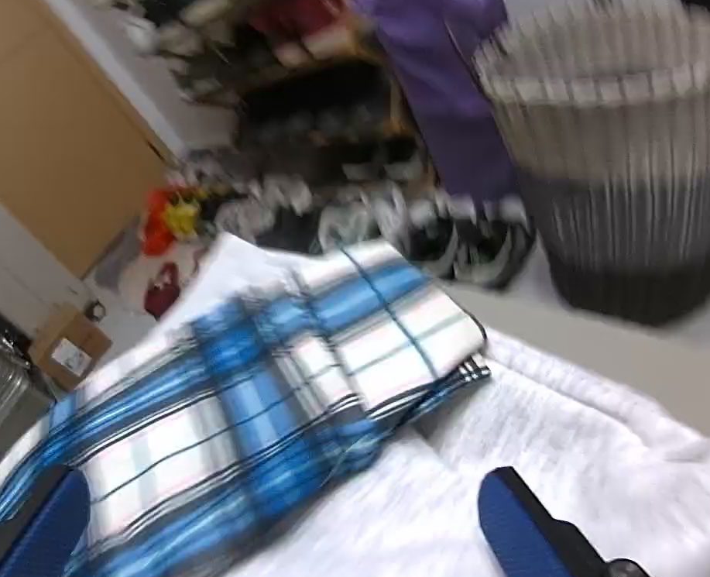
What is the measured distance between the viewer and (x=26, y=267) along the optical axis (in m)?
1.294

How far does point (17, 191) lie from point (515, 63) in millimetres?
2005

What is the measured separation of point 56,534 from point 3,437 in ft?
4.850

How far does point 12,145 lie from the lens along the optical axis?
63.97 inches

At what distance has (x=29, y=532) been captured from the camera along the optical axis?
6.6cm

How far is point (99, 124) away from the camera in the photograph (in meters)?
1.956

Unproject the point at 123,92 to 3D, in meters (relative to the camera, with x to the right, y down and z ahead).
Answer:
(-1.109, -1.007, 2.029)

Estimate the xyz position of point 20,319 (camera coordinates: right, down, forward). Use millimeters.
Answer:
(-1091, 84, 1285)

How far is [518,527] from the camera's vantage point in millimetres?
89

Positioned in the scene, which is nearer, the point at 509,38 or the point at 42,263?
the point at 509,38

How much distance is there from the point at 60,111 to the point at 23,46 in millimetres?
398

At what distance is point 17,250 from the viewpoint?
1261 millimetres

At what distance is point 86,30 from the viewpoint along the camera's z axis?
70.60 inches

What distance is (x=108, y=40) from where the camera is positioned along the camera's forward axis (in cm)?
184.5

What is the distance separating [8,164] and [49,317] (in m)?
0.900

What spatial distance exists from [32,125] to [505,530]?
7.556 feet

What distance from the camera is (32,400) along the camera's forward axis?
1172 millimetres

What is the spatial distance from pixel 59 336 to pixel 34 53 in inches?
56.22

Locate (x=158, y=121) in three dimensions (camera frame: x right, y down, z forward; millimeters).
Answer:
(-966, -867, 2170)
